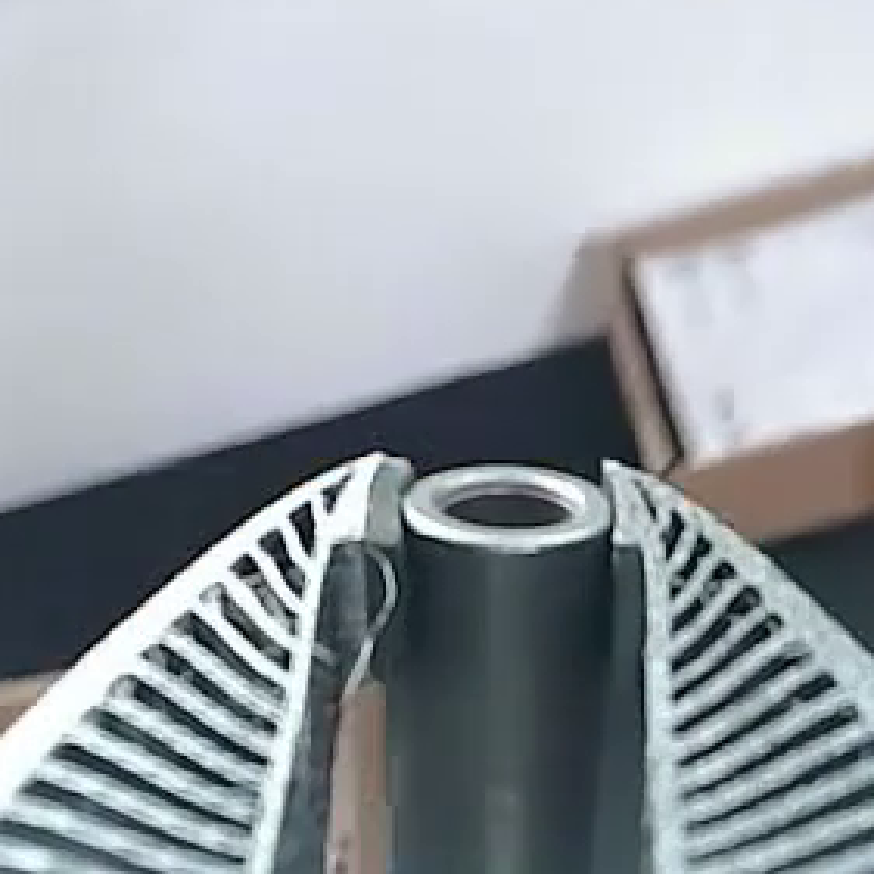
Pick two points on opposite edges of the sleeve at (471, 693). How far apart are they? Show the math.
True size ≈ 1.9 cm
Edges: (389, 687), (603, 705)
Size in pixels = sqrt((603 - 389)^2 + (705 - 687)^2) = 215 px
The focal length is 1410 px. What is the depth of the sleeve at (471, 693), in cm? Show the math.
Depth = focal length * true size / size in pixels = 1410 * 1.9 / 215 = 12.5 cm
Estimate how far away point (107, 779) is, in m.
0.09
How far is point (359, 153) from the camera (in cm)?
47.1
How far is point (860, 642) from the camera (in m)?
0.43
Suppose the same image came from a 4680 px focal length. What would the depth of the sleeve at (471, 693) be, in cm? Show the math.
Depth = focal length * true size / size in pixels = 4680 * 1.9 / 215 = 41.4 cm
